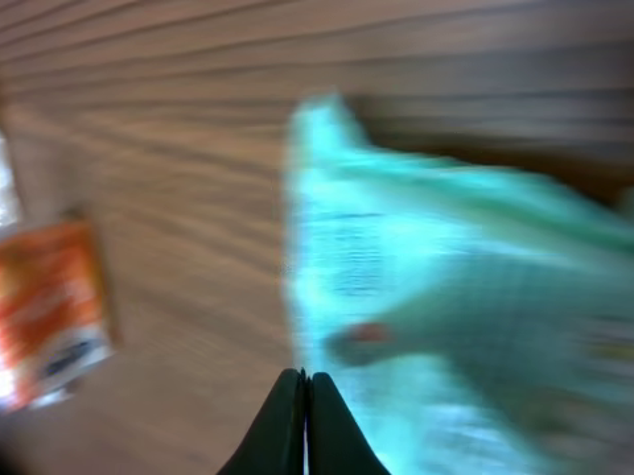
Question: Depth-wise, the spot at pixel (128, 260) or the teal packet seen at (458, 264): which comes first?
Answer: The teal packet seen at (458, 264) is the nearer one.

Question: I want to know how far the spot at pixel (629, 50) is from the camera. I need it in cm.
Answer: Depth: 7.7 cm.

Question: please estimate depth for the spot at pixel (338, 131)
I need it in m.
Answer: Somewhere near 0.111 m.

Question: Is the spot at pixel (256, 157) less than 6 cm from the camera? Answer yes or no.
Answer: No

